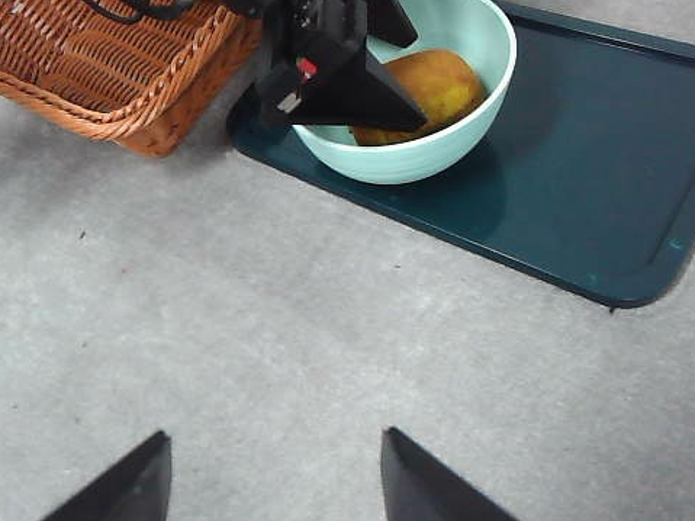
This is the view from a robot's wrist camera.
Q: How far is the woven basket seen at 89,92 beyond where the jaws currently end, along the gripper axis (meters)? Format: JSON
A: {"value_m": 0.376}
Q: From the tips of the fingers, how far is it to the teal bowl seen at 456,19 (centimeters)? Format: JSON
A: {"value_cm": 30.9}
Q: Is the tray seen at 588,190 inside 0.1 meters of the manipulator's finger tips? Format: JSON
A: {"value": false}
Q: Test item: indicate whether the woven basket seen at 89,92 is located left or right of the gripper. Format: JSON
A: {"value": "left"}
